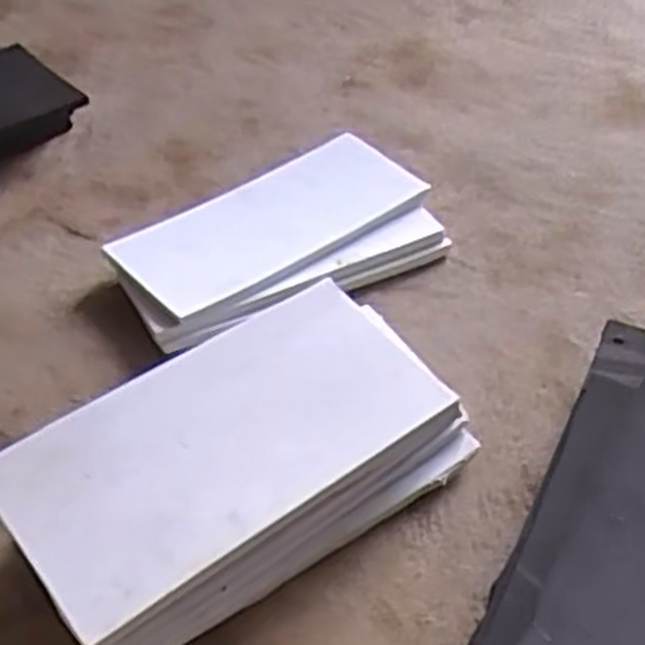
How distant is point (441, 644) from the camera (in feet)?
1.882

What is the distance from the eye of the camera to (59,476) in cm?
57.3

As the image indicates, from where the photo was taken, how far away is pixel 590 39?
112.2 centimetres

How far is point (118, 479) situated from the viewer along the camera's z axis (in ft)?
1.887

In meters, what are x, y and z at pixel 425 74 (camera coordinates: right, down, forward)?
(0.122, -0.293, 1.059)

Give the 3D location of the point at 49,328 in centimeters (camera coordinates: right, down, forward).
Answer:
(-22.8, 0.5, 76.4)

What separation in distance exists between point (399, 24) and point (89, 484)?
0.779m

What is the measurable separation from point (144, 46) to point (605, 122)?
55.0 cm

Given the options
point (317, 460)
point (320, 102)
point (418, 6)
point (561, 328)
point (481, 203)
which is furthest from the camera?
point (418, 6)

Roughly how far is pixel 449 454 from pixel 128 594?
0.249 m

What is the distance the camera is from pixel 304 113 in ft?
3.302

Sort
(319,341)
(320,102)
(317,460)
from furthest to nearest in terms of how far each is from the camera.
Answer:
1. (320,102)
2. (319,341)
3. (317,460)

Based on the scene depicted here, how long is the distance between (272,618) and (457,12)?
87.3 centimetres

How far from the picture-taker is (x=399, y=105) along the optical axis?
995 mm

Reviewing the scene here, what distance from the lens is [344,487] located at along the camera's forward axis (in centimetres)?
58.5

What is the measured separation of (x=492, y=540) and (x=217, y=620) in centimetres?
19.4

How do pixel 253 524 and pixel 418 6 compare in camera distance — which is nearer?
pixel 253 524

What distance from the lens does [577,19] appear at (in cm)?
116.9

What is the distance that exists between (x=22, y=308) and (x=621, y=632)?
541 mm

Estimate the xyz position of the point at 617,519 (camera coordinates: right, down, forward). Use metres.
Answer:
(0.188, 0.125, 0.562)

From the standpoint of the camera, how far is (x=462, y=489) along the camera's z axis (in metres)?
0.654

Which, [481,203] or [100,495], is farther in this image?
[481,203]
